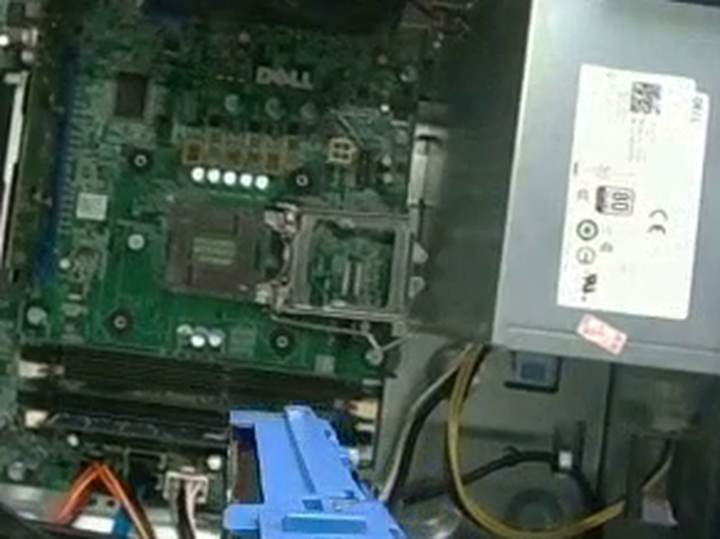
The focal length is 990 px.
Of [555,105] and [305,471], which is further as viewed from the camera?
[555,105]

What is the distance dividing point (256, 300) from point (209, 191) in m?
0.05

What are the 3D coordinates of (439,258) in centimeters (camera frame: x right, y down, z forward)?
(3.2, -0.5, 41.6)

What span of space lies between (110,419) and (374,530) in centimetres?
31.7

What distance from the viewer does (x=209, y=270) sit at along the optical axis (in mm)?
444

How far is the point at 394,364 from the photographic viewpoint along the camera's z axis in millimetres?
463

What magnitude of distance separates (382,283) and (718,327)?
165 millimetres

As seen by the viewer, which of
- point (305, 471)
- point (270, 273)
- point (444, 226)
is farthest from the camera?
point (270, 273)

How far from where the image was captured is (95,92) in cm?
44.2

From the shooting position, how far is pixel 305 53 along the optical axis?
456mm

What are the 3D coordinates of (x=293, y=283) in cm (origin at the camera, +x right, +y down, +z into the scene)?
(-3.1, 0.6, 44.5)

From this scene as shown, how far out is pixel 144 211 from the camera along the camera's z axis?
17.48 inches

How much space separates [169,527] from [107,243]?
13.0cm

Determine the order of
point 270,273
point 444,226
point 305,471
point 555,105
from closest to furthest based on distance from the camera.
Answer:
point 305,471 → point 555,105 → point 444,226 → point 270,273

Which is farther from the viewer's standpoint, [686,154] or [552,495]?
[552,495]

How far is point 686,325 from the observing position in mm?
328

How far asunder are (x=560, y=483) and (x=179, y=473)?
181 millimetres

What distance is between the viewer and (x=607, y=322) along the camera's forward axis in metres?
0.33

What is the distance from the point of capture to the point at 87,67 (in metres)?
0.44

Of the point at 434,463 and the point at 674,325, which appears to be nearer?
the point at 674,325

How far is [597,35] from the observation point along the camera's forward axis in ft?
1.07

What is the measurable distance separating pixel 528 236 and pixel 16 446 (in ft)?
0.83

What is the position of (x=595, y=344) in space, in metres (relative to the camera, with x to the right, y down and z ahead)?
(0.074, 0.024, 0.324)
